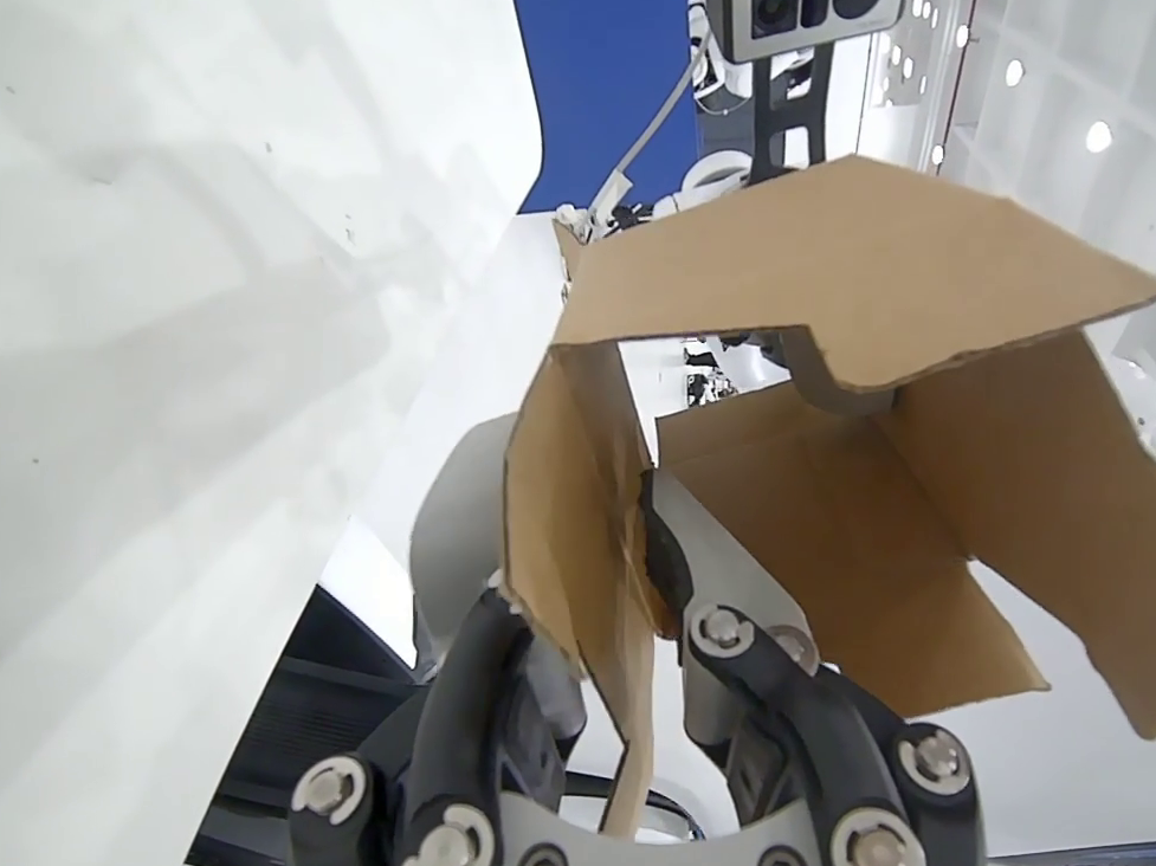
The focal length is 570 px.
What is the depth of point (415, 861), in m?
0.057
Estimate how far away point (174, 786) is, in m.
0.178
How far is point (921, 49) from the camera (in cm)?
648.1
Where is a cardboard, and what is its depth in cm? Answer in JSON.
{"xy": [1006, 453], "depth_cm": 11.7}
